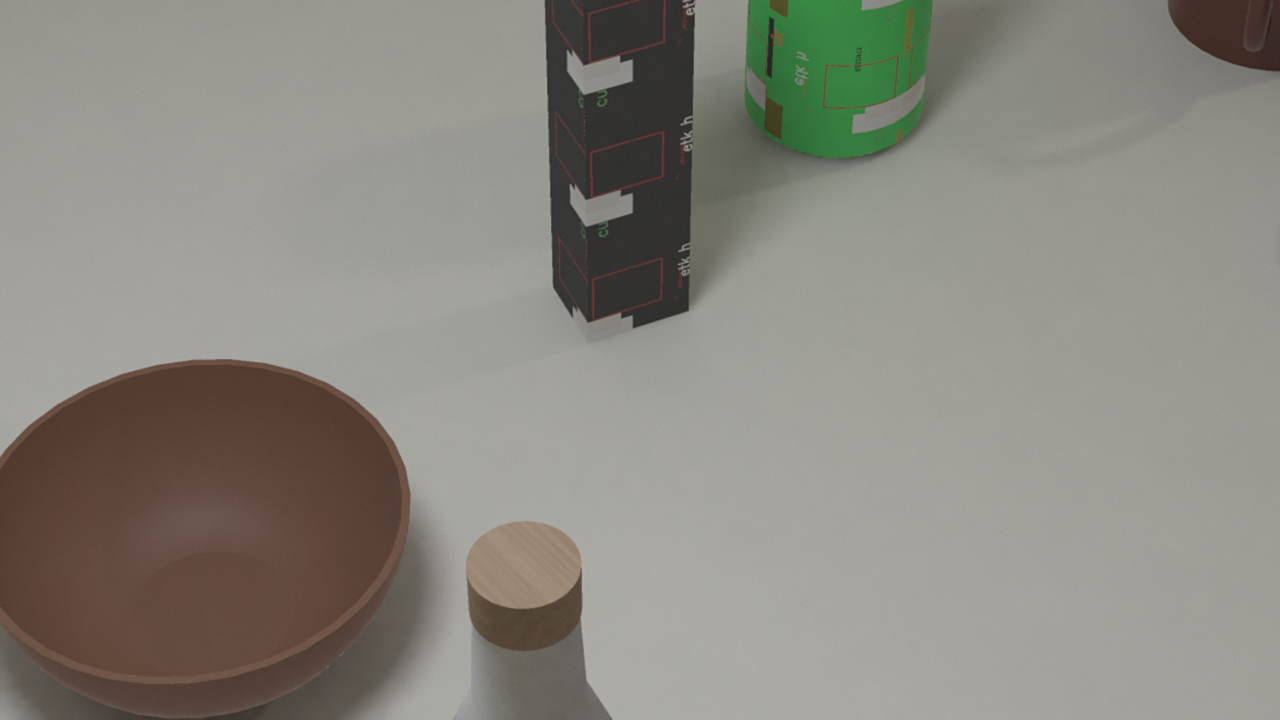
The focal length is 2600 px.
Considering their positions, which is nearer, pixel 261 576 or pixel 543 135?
pixel 261 576

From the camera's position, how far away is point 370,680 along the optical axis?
3.080ft

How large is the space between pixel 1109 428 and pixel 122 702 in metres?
0.401

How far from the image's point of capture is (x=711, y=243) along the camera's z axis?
3.634ft

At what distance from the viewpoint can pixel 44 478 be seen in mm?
954

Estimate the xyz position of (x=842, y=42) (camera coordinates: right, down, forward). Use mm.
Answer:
(85, -134, 1096)

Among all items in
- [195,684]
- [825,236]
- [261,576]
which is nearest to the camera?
[195,684]

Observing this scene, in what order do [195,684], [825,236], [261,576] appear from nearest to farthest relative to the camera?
1. [195,684]
2. [261,576]
3. [825,236]

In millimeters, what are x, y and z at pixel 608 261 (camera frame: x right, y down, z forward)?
(-13, -39, 1037)

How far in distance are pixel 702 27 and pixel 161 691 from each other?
478 millimetres

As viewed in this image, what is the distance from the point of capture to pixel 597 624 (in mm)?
958

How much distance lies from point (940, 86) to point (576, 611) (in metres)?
0.563

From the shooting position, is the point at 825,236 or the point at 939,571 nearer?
the point at 939,571

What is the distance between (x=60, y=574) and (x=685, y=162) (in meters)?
0.286

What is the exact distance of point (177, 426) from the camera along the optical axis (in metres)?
0.980

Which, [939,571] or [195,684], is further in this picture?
[939,571]

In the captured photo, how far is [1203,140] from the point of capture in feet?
3.797

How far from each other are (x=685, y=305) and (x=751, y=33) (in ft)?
0.442

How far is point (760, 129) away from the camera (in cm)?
115.2

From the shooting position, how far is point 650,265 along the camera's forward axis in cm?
104.9

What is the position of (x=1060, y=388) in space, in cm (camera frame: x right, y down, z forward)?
(16.9, 1.1, 104.6)

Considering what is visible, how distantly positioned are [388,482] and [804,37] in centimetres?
28.7

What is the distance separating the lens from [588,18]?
949 millimetres
